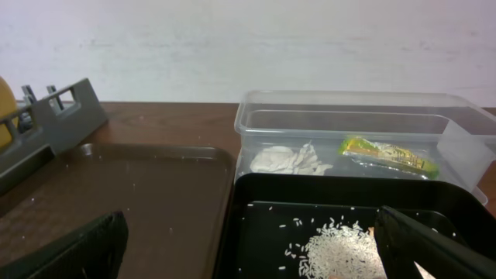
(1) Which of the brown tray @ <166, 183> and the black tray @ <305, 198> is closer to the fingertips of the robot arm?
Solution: black tray
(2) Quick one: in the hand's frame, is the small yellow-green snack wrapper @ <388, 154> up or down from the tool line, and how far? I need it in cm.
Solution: down: 9
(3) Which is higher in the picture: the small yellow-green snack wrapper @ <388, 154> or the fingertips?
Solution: the small yellow-green snack wrapper @ <388, 154>
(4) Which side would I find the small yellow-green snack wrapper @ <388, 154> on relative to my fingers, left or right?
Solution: right
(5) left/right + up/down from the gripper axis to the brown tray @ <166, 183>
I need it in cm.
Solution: left: 12, down: 14
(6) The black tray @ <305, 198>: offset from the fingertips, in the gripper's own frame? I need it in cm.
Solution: right: 8, down: 13, forward: 19
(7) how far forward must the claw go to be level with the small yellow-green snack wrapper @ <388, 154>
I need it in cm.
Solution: 23
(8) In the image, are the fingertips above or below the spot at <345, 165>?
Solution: below
